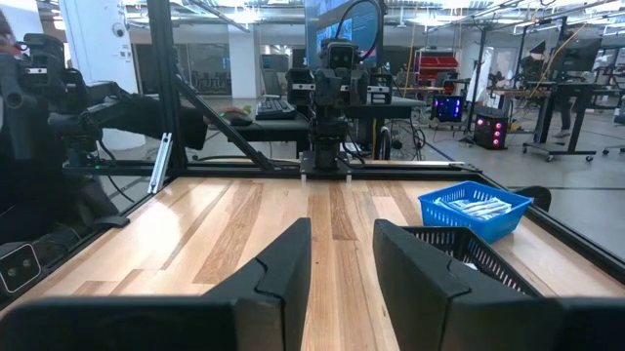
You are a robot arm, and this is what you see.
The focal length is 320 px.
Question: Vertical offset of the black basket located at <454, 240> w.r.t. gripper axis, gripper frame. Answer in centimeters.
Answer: 16.9 down

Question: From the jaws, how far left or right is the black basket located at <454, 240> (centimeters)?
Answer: 17.5 right

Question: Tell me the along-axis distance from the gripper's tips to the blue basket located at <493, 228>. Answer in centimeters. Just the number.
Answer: 29.8

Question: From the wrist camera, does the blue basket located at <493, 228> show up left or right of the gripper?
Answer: right

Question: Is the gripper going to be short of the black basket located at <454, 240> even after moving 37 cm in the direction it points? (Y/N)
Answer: N

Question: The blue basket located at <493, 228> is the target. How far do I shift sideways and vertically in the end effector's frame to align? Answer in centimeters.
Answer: 24.4 right, then 17.0 down

